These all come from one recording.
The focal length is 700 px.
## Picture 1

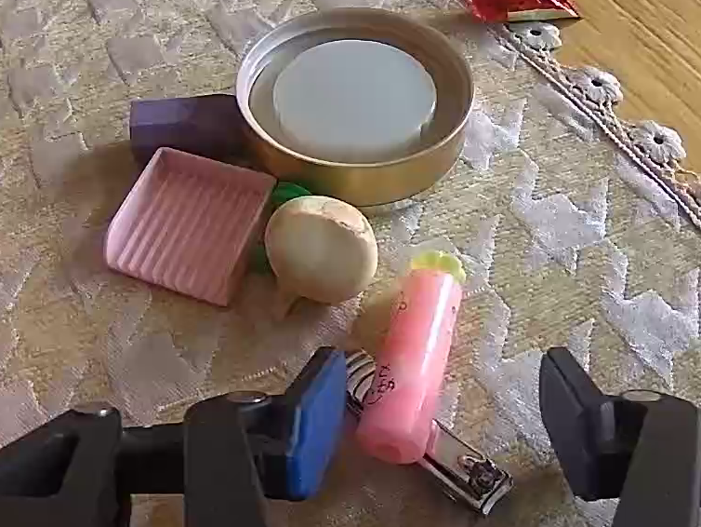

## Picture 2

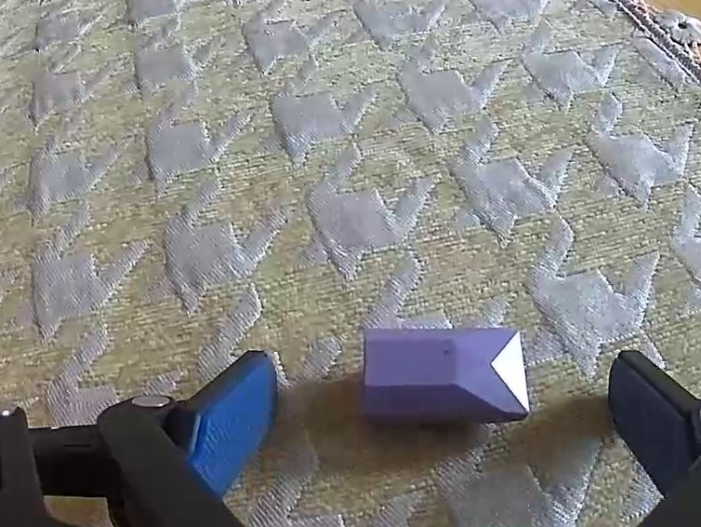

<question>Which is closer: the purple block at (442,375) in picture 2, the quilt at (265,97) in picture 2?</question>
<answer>That would be the purple block.</answer>
